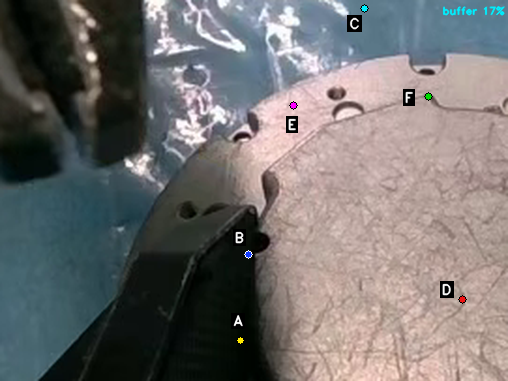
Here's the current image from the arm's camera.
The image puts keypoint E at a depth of 11.8 centimetres.
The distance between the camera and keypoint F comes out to 10.8 centimetres.
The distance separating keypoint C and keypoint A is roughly 11.6 centimetres.
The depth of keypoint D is 8.8 centimetres.
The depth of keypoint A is 9.1 centimetres.
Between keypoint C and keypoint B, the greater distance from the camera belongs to keypoint C.
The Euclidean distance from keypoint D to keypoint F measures 3.4 centimetres.
